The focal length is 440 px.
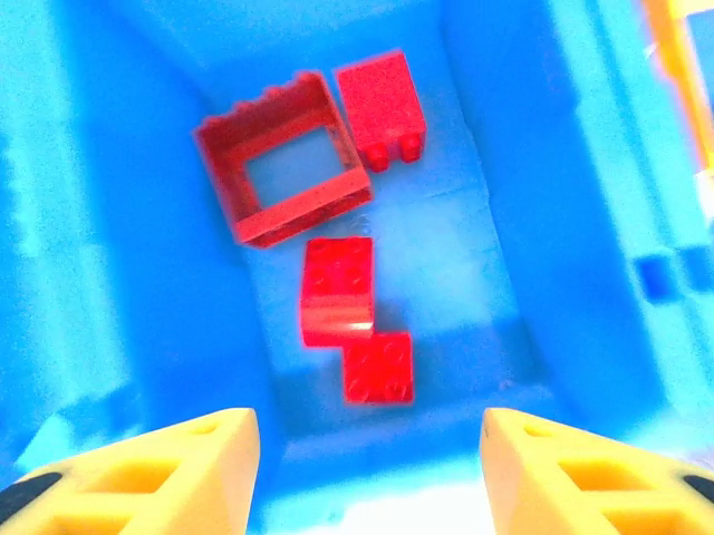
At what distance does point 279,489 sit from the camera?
0.172 m

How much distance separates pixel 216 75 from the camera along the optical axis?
22.6 cm

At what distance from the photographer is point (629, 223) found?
0.104 metres

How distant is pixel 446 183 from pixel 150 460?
18.1 cm

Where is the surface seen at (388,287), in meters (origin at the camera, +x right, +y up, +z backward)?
(0.013, -0.009, -0.217)

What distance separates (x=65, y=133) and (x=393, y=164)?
0.463ft

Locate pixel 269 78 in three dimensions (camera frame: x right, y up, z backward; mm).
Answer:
(-49, 99, -228)

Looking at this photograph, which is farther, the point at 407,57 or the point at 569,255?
the point at 407,57

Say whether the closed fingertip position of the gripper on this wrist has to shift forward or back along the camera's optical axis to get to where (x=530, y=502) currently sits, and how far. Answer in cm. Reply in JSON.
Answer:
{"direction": "back", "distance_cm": 2.6}

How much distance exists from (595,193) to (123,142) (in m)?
0.145

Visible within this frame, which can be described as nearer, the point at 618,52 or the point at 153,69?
the point at 618,52

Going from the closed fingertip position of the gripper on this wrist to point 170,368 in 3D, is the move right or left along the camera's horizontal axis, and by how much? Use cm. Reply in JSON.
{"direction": "left", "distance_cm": 6.3}

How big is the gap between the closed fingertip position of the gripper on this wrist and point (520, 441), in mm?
33

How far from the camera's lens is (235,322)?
19.5 centimetres

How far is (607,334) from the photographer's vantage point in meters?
0.124

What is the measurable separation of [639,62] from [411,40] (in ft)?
0.456

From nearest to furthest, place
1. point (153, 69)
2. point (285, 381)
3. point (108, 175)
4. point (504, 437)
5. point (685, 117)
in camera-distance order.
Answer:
point (504, 437), point (685, 117), point (108, 175), point (153, 69), point (285, 381)

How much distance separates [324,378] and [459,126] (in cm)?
14.2

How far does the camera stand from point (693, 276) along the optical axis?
0.102 metres

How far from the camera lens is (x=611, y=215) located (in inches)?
4.13

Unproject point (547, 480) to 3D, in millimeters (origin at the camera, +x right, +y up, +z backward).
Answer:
(26, -30, -62)

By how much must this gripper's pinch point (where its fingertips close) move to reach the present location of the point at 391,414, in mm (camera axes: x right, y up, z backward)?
(13, -36, -121)

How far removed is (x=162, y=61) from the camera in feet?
0.622

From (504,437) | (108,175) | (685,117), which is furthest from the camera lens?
(108,175)

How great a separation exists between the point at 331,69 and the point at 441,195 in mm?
87

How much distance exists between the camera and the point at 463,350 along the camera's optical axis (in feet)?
0.696

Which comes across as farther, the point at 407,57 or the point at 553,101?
the point at 407,57
